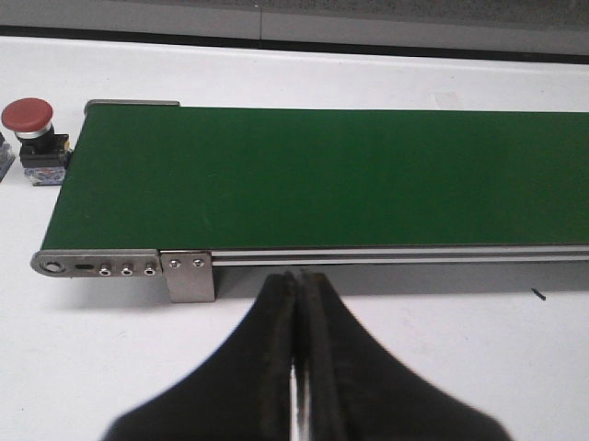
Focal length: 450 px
Q: Is it the case that the spot at <169, 28> lies farther from the camera than the spot at <66, 126>?
A: yes
Q: Estimate how far from the lens the spot at <145, 354> is.
A: ~12.9 inches
Q: Is the distance from the camera to the spot at <433, 64> greater than the distance to the spot at <450, 167>?
A: yes
Q: What is the distance between the camera and the spot at <375, 304>?
A: ~14.5 inches
Q: Give me the depth of the spot at <33, 318>.
A: ~13.3 inches
Q: Please compute the straight-line distance between the spot at <450, 167> and the spot at <66, 126>.
A: ~15.0 inches
